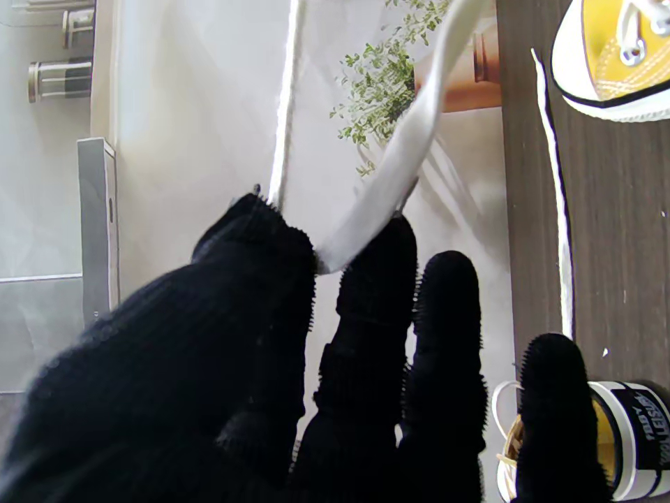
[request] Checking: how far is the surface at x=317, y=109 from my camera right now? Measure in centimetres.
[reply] 50.8 centimetres
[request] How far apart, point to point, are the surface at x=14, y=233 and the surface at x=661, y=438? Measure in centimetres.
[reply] 72.3 centimetres
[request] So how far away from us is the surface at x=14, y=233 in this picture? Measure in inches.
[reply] 21.5 inches
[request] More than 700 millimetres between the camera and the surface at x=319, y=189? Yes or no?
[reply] no
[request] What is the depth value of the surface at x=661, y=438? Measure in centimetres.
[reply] 16.4 centimetres
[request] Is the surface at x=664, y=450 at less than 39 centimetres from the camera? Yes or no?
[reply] yes
